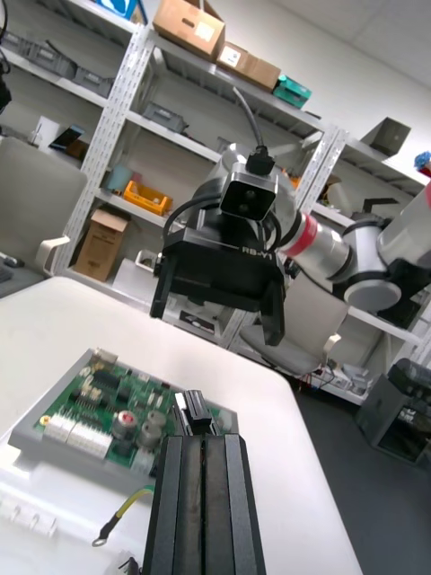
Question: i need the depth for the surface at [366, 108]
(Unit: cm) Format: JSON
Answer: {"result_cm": 273}

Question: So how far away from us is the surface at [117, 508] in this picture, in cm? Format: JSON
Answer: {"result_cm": 27}

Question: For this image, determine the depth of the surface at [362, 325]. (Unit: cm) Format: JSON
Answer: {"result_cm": 338}

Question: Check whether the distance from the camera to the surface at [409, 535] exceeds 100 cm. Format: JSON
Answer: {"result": true}

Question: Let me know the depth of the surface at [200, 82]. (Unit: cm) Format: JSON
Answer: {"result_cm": 270}

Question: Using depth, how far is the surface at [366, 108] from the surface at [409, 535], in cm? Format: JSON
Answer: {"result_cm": 285}

